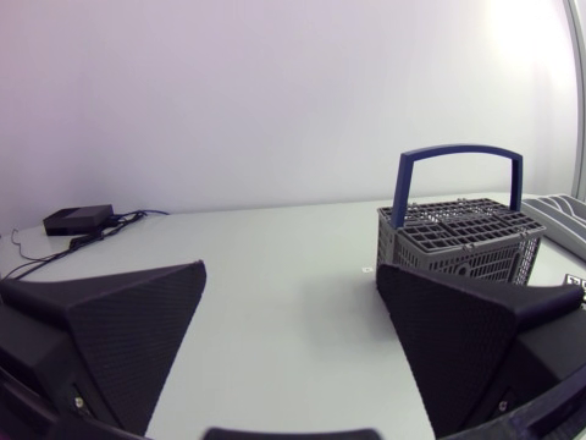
- the spot at (260, 109) depth (from camera): 70.8 cm
- the spot at (112, 235) vs the spot at (393, 243) depth delta: 32.7 cm
- the spot at (287, 221) z distance from camera: 68.2 cm
- the spot at (438, 177) z distance from camera: 81.1 cm
- more remote of the spot at (311, 91) and the spot at (325, 419): The spot at (311, 91)
